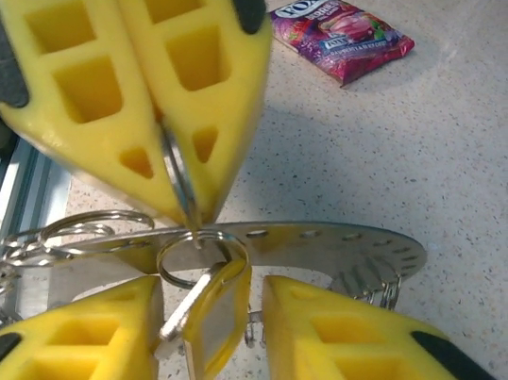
<question>how far r the fingers from the small yellow-tagged metal keys located at (215,305)
In metres, please. Leave out the unit.</question>
<answer>0.006</answer>
